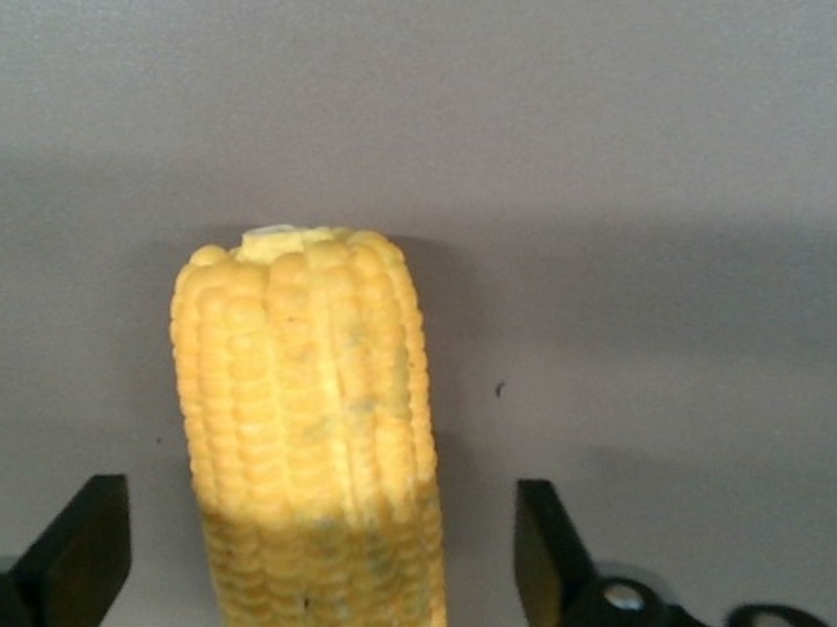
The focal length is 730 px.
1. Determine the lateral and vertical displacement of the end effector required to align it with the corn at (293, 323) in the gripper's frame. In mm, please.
left by 4 millimetres, up by 48 millimetres
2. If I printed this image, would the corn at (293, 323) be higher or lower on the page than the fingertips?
higher
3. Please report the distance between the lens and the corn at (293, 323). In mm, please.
130 millimetres
